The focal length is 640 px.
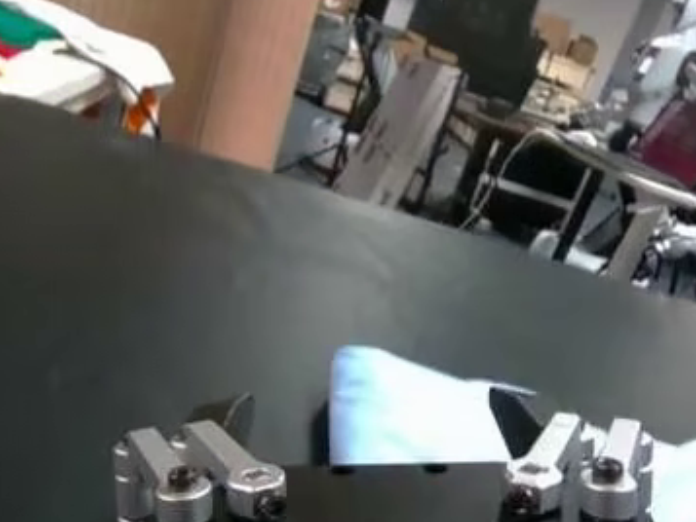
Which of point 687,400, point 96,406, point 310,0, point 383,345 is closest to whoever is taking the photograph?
point 96,406

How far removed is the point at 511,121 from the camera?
2337 mm

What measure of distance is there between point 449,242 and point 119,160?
0.947 feet

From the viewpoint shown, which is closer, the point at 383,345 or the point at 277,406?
the point at 277,406

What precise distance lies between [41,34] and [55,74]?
92mm

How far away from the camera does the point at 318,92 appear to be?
18.523 feet

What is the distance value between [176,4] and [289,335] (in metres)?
1.608

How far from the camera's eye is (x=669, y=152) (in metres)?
1.858

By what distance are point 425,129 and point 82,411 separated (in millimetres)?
2304

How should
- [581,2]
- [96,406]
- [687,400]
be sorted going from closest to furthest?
[96,406], [687,400], [581,2]

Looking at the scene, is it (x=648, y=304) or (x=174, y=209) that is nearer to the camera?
(x=174, y=209)

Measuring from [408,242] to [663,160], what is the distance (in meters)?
1.601

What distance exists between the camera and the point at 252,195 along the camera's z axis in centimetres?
52.6

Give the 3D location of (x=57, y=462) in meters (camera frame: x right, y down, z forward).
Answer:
(-0.100, 0.069, 0.220)

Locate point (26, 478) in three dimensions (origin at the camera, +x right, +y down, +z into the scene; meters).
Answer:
(-0.106, 0.071, 0.211)

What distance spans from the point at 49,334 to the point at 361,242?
271 millimetres

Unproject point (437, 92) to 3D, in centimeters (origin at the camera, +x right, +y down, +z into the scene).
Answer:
(34.0, -63.7, 241.1)

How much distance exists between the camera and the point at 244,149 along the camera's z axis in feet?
5.212

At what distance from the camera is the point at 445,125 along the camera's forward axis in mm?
2295

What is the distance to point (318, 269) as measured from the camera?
436 millimetres

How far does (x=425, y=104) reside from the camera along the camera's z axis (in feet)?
8.065

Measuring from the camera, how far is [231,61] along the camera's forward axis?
1735 millimetres

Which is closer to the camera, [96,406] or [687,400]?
[96,406]
